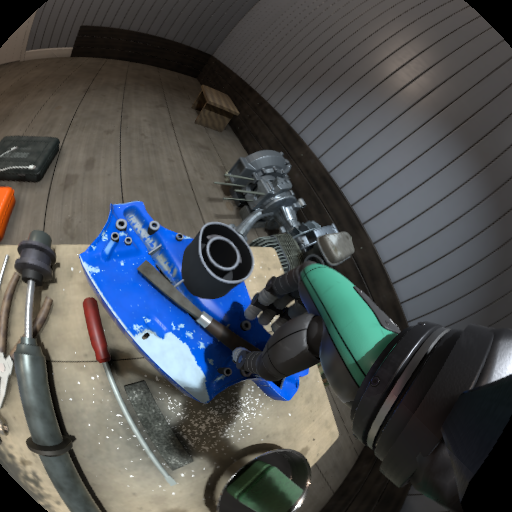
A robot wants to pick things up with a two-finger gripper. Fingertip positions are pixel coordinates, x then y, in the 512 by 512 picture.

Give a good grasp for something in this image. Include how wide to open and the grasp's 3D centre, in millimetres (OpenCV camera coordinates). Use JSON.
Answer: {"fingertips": [[101, 382], [120, 375]], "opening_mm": 23, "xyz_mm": [-147, 125, 136]}

